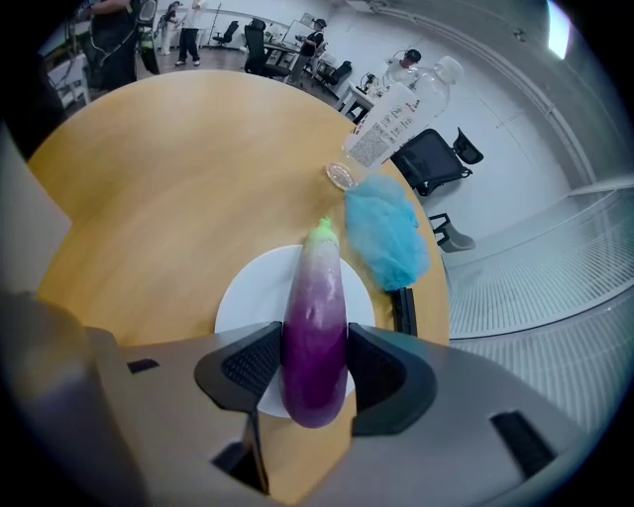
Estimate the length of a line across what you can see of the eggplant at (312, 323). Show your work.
True size ≈ 4.1 cm
Endpoints: (283, 323), (347, 323)
Size in pixels = 347 - 283 = 64 px
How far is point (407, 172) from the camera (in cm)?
74.2
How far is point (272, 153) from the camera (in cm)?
18.8
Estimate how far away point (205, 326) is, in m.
0.094
